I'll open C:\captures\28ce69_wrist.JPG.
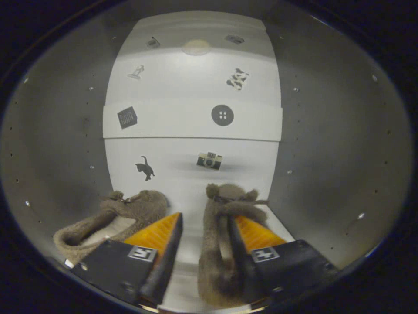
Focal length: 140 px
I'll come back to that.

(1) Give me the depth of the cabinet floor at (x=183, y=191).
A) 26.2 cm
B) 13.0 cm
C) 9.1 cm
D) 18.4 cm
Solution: A)
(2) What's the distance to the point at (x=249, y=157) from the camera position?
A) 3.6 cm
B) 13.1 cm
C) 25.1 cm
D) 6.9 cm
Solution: C)
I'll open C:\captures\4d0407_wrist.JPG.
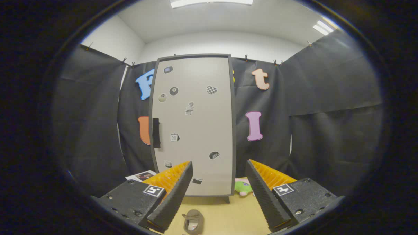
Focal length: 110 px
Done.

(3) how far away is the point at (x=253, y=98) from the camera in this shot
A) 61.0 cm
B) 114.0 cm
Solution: B)
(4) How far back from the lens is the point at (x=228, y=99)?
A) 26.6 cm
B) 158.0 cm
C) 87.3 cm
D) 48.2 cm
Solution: D)
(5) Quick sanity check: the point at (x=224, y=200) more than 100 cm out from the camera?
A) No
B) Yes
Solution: A)
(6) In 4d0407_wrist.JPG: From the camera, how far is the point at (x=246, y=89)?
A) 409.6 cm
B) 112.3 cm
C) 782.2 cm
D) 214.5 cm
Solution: B)
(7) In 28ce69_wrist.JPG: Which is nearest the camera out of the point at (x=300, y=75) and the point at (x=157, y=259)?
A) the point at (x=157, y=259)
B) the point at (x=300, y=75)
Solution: A)
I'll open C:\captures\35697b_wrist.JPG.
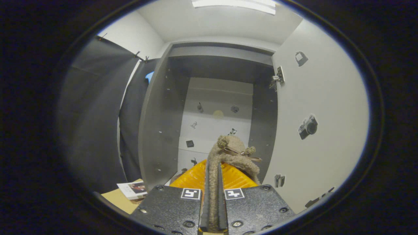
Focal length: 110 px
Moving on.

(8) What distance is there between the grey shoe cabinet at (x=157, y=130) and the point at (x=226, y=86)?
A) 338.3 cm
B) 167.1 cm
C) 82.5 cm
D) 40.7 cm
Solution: D)
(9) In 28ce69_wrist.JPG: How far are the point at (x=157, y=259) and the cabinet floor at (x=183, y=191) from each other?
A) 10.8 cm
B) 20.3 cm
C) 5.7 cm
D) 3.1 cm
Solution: B)
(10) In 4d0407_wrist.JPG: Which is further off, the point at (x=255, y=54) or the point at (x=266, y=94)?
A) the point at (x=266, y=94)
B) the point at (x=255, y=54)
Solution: B)
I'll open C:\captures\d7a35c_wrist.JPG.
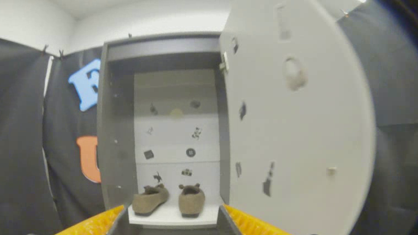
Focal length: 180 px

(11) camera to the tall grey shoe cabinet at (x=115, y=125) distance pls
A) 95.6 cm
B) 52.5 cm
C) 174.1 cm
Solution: B)
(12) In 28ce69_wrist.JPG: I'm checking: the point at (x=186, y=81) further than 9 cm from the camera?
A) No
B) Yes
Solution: B)
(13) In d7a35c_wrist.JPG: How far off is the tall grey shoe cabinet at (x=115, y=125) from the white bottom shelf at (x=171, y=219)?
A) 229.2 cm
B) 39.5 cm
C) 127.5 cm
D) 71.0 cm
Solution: B)
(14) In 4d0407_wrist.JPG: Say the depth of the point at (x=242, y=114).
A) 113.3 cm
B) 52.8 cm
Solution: A)
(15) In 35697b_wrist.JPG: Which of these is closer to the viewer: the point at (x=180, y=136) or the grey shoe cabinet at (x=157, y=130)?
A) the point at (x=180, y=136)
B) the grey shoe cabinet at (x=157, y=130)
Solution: B)
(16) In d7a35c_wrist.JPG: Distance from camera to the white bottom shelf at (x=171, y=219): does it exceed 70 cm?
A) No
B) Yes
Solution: A)
